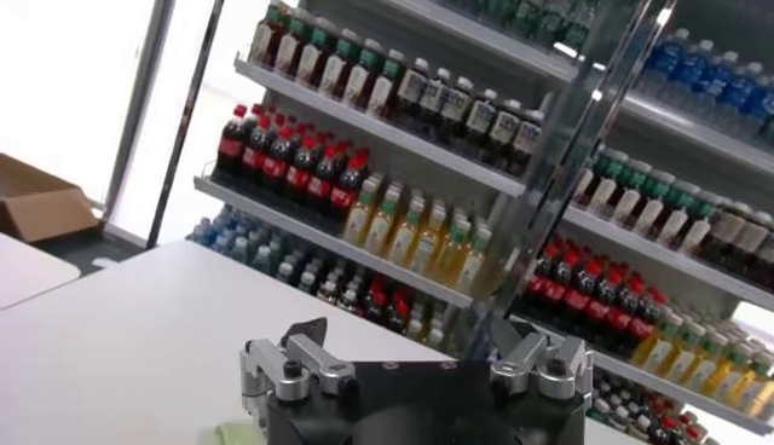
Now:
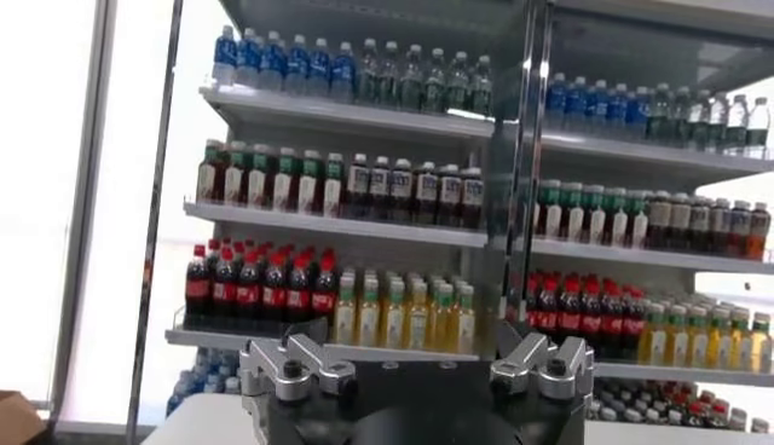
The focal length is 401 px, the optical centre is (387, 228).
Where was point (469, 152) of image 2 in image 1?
[545, 95]
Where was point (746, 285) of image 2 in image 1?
out of view
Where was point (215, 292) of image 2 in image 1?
[245, 155]
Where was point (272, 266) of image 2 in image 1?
[303, 148]
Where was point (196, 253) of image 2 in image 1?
[236, 112]
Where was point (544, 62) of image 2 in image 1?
[667, 9]
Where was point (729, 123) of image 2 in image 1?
out of view
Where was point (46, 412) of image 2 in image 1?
[99, 212]
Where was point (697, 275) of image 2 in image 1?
[741, 304]
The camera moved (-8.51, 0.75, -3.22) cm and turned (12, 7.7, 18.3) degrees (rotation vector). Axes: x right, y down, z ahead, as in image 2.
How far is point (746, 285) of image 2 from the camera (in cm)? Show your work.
Same point in image 1: out of view, so can't triangulate
Depth ≈ 164.6 cm
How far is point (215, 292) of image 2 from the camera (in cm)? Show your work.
Same point in image 1: (245, 155)
Lens distortion: small
Corrected for the turn = (245, 155) rotated by (-12, -7.7, -18.3) degrees = (179, 296)
Disparity in x = 179 - 215 = -36 px
Pixels from centre = 179 - 387 = -208 px
Depth = (focal length × move right - pixels from centre × move ahead) / disparity = (401 × (-8.51) - (-208) × (-3.22)) / (-36) = (-3412.51 - 669.76) / (-36) = -4082.27 / (-36) = 113.4 cm
